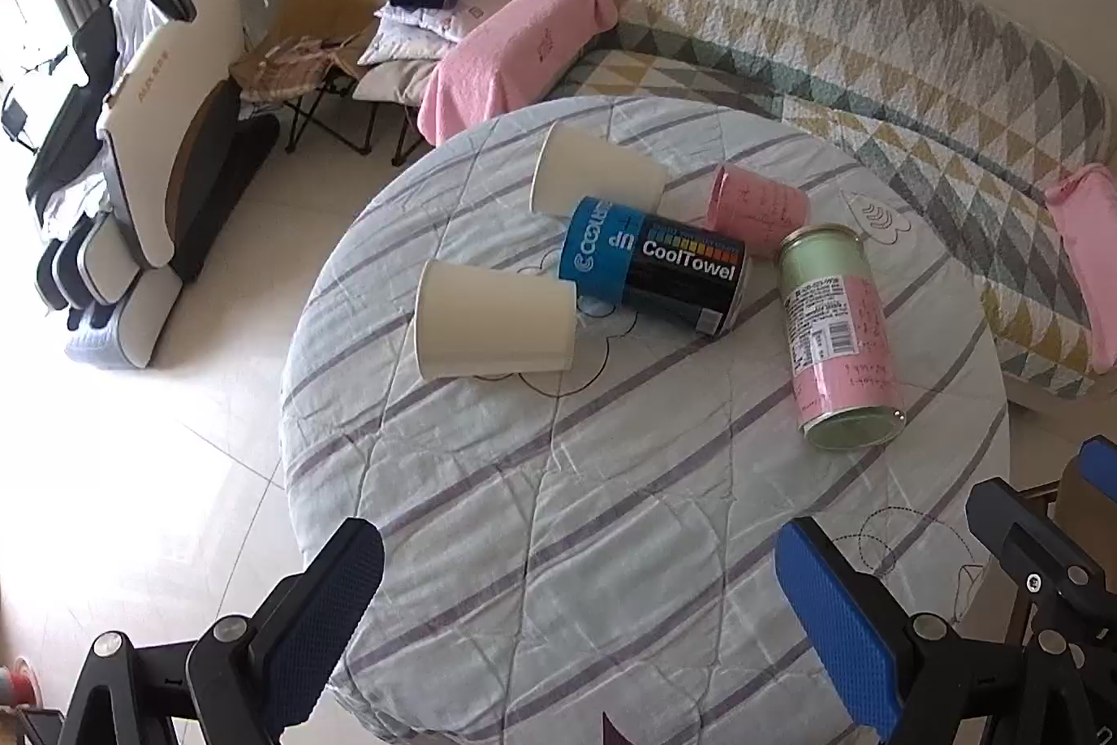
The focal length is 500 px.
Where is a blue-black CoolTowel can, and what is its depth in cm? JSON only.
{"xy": [634, 258], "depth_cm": 28.6}
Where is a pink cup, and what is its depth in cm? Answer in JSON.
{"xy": [751, 207], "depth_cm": 30.5}
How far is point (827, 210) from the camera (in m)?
0.373
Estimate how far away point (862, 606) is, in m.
0.073
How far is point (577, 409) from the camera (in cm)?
30.2
